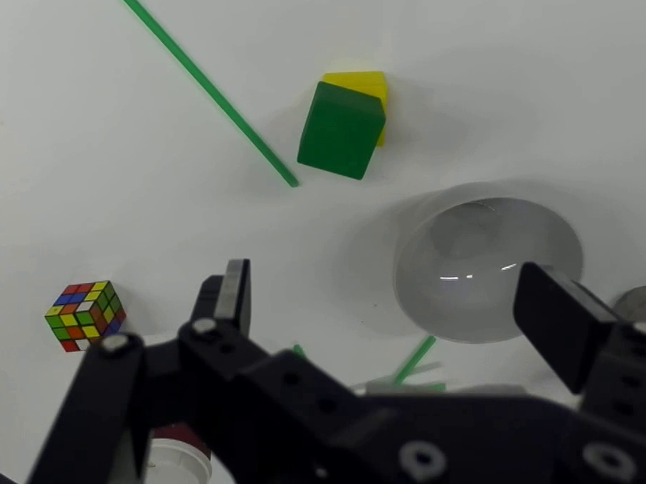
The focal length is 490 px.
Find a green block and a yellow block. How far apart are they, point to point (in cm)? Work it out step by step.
Green block: pixel (346, 119), depth ~ 33.1 cm
Yellow block: pixel (363, 81), depth ~ 38.1 cm
Gap in the image plane ~ 4.5 cm
Depth gap = 38.1 - 33.1 = 5.0 cm
Total distance = sqrt(gap in the image plane**2 + depth gap**2) = sqrt(4.5**2 + 5.0**2) = 6.7 cm
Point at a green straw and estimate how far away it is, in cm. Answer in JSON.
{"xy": [141, 12], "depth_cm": 40.0}
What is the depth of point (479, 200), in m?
0.447
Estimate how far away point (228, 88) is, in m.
0.426
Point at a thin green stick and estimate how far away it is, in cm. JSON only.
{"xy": [403, 374], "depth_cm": 58.0}
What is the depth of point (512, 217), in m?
0.449
